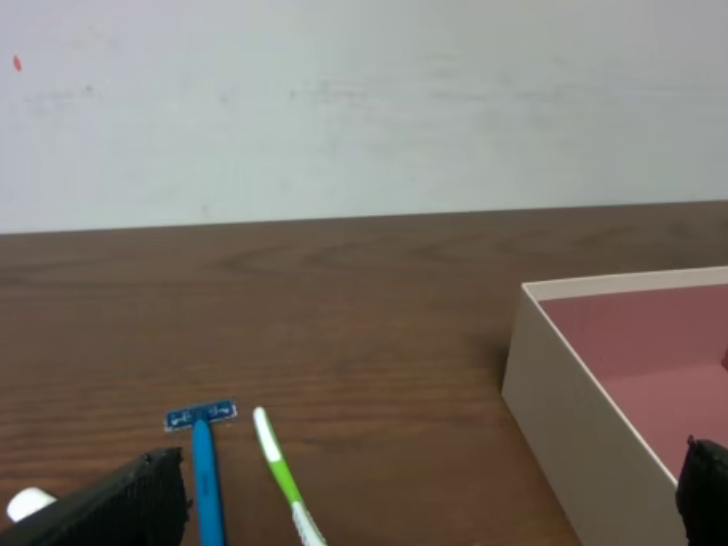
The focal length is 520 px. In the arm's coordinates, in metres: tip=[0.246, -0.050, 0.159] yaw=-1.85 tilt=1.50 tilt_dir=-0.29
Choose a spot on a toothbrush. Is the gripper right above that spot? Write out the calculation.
Toothbrush: pixel (278, 465)
Going straight down, the gripper lands: below the picture
Error right in the picture ~ -0.068 m
Error up in the picture ~ 0.140 m
Picture right, in the arm's axes = (cos(yaw), sin(yaw)) = (cos(-1.85), sin(-1.85)) = (-0.276, -0.961)
Picture up, in the arm's axes = (-sin(yaw), cos(yaw)) = (0.961, -0.276)
Move = error right * picture right + error up * picture up = -0.068 * (-0.276, -0.961) + 0.140 * (0.961, -0.276) = (0.153, 0.027) m
Target = tip + move = (0.246, -0.050) + (0.153, 0.027) = (0.399, -0.023) m
Distance to move = sqrt(0.153**2 + 0.027**2) = 0.155 m
Lined up (within 0.02 m)? 0.155 >= 0.02, so no
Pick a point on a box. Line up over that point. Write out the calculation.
Box: pixel (664, 356)
Going straight down, the gripper lands: below the picture
Error right in the picture ~ 0.194 m
Error up in the picture ~ 0.244 m
Picture right, in the arm's axes = (cos(yaw), sin(yaw)) = (cos(-1.85), sin(-1.85)) = (-0.276, -0.961)
Picture up, in the arm's axes = (-sin(yaw), cos(yaw)) = (0.961, -0.276)
Move = error right * picture right + error up * picture up = 0.194 * (-0.276, -0.961) + 0.244 * (0.961, -0.276) = (0.181, -0.254) m
Target = tip + move = (0.246, -0.050) + (0.181, -0.254) = (0.427, -0.304) m
Distance to move = sqrt(0.181**2 + (-0.254)**2) = 0.312 m
Already lined up (within 0.02 m)? 0.312 >= 0.02, so no
